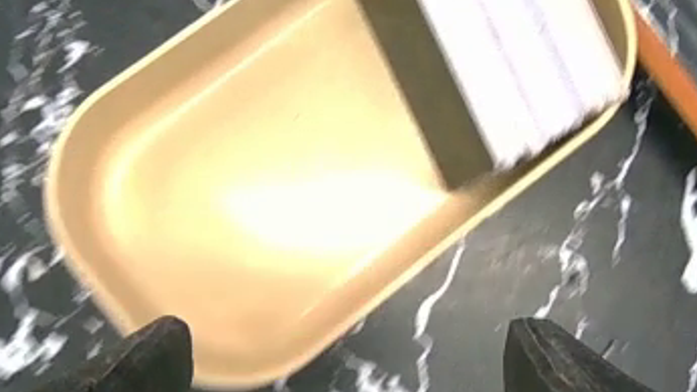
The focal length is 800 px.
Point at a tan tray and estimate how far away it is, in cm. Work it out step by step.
Position in the image: (263, 178)
Opposite edges: (227, 4), (416, 271)
Span in pixels = sqrt((416 - 227)^2 + (271 - 4)^2) = 327 px
Real span ≈ 10.7 cm
Depth = focal length * real span / span in pixels = 800 * 10.7 / 327 = 26.2 cm
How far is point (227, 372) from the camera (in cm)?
26.2
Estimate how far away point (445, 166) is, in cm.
27.8
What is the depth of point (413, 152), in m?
0.285
